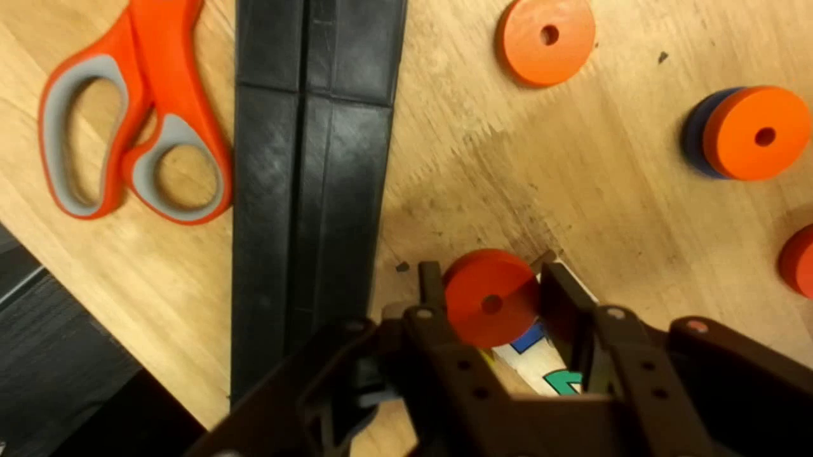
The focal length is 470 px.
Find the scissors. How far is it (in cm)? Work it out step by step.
Position in the image: (142, 56)
Edges: (39, 112), (212, 112)
Size in pixels = 212 − 39 = 173 px
Physical size ≈ 7.0 cm
Depth = focal length × physical size / size in pixels = 470 × 7.0 / 173 = 19.0 cm
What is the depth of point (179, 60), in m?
0.19
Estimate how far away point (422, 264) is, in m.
0.16
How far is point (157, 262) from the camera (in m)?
0.23
